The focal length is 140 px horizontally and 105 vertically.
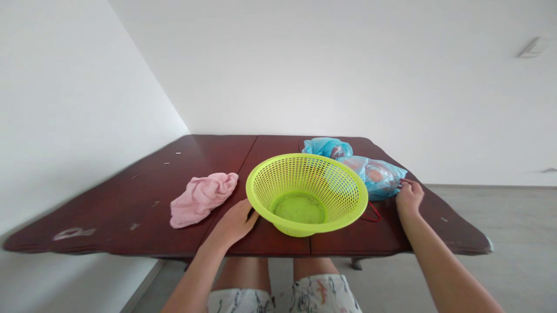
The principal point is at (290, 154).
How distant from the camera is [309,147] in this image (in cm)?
61.6

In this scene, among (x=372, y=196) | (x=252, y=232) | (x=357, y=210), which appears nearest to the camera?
(x=357, y=210)

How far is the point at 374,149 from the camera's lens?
2.890 ft

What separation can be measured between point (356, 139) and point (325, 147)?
0.517 m

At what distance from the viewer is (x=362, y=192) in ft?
0.917

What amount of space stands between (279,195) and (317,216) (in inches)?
5.83

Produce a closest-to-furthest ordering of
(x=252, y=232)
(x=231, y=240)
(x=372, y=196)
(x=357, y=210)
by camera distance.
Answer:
(x=357, y=210), (x=231, y=240), (x=252, y=232), (x=372, y=196)

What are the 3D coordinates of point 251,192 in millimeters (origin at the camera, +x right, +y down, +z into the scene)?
(-76, 99, 265)

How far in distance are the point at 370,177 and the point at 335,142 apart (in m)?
0.245

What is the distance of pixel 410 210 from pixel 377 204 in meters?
0.160

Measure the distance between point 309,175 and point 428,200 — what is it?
48.0 centimetres

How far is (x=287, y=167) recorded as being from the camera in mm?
422

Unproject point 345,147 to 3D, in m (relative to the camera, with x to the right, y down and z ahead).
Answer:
(0.260, -0.043, 0.638)

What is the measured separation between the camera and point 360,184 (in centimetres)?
30.4

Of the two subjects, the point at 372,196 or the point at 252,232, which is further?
the point at 372,196

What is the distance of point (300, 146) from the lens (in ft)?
2.810

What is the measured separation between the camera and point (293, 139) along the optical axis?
3.083 feet

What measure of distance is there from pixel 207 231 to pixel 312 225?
340 mm

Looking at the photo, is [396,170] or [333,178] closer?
[333,178]

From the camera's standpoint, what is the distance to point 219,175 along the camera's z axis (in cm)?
51.9

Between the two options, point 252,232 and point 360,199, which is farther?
point 252,232

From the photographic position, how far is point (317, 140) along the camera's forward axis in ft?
2.349

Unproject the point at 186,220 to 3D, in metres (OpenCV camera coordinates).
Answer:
(-0.294, 0.252, 0.384)
